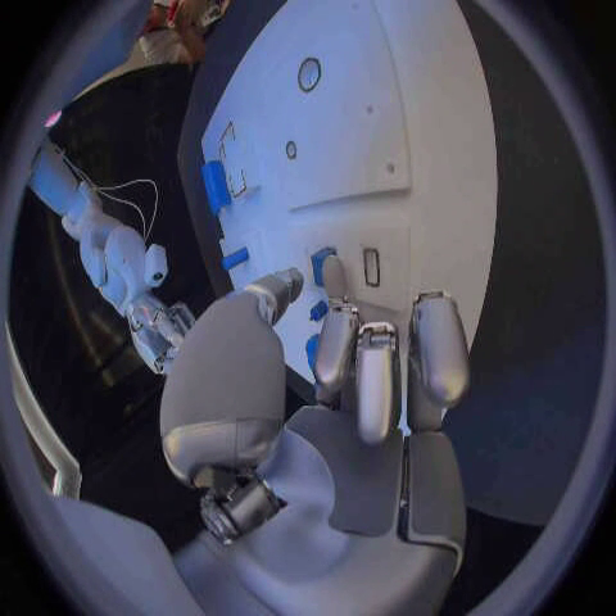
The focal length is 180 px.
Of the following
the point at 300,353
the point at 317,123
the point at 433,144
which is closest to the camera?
the point at 433,144

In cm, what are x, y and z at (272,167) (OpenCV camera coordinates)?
(-3.5, -10.6, 14.2)

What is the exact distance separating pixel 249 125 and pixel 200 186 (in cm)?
24.5

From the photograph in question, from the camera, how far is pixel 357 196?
0.11 m

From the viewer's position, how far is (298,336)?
251mm

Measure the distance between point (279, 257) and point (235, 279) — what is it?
0.15 metres

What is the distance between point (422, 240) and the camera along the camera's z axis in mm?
94

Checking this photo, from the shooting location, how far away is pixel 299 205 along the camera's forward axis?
0.14 meters

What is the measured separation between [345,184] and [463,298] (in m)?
0.10

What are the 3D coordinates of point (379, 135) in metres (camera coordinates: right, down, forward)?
(0.042, -0.084, 0.081)

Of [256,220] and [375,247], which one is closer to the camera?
[375,247]

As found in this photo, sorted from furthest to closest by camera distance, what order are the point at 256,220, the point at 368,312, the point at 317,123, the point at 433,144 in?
the point at 256,220, the point at 368,312, the point at 317,123, the point at 433,144

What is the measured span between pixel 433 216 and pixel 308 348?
0.17 meters

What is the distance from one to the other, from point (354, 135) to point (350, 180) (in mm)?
25

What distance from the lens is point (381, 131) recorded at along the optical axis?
79mm

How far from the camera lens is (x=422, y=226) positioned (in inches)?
3.60

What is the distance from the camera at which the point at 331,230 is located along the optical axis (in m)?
0.13

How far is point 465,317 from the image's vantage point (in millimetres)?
91

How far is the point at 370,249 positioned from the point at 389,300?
0.109 ft

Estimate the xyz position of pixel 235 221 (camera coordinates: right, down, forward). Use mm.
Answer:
(-110, -102, 232)

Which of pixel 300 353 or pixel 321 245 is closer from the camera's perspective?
pixel 321 245

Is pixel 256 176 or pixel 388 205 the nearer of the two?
pixel 388 205

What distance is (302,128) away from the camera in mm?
108
